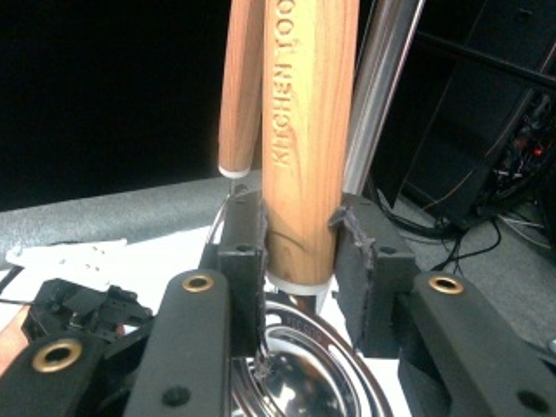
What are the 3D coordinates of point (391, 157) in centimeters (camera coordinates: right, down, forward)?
(45.3, -20.5, 152.9)

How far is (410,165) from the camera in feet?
4.767

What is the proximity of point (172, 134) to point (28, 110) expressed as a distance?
0.463 m

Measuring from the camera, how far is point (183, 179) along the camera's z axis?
1534 millimetres

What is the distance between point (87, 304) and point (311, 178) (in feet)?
0.909

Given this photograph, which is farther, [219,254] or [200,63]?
[200,63]

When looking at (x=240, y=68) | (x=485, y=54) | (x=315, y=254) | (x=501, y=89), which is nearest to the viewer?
(x=315, y=254)

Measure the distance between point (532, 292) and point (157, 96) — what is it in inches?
62.26

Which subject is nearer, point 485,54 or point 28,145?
point 485,54

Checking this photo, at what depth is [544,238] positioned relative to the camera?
1777mm

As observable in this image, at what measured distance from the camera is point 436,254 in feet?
5.233

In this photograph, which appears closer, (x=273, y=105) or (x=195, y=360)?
(x=195, y=360)

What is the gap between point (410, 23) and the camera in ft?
0.479

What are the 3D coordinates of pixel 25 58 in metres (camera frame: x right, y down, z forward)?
(-0.699, -0.416, 1.006)

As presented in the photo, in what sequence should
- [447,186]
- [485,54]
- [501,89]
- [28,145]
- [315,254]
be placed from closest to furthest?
[315,254] → [485,54] → [28,145] → [501,89] → [447,186]

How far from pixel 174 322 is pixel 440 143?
5.427 ft

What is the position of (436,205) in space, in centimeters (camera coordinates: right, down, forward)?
(67.6, -1.1, 163.8)

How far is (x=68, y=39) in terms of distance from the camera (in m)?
1.032

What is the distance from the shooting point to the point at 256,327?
79mm

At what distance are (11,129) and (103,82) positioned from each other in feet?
1.010

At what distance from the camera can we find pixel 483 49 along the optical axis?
1.369 m

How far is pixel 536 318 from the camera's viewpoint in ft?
4.557

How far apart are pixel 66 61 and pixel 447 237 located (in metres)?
1.596
